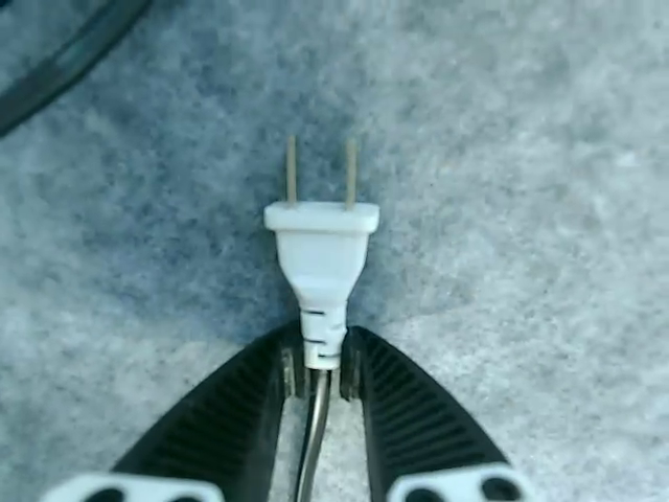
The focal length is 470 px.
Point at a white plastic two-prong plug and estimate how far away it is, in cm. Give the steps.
Position in the image: (321, 235)
Opposite edges: (277, 239), (364, 263)
Apparent size = √((364 − 277)² + (263 − 239)²) = 90 px
Physical size ≈ 2.0 cm
Depth = focal length × physical size ÷ apparent size = 470 × 2.0 ÷ 90 = 10.4 cm
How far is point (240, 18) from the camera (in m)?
0.102
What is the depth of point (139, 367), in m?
0.119
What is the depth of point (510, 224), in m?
0.117
